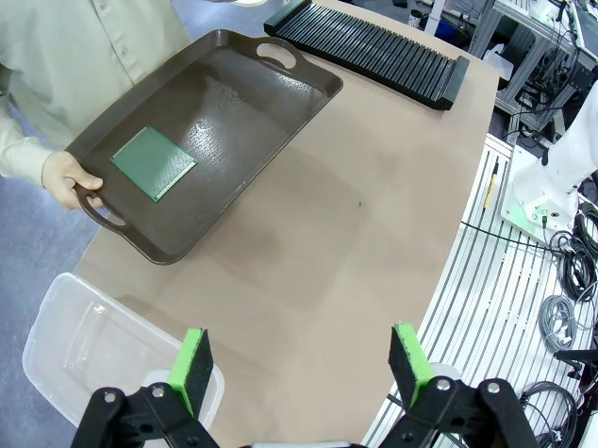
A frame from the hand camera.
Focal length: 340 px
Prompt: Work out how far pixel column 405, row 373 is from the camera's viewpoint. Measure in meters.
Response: ~0.110 m

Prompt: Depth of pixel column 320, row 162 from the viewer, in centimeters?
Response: ~62.8 cm

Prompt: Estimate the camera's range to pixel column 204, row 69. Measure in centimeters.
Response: ~55.4 cm

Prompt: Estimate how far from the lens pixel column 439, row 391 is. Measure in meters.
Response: ~0.086 m

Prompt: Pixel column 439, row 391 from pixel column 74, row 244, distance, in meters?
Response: ~1.866 m

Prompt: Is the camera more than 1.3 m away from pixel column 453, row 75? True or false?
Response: false

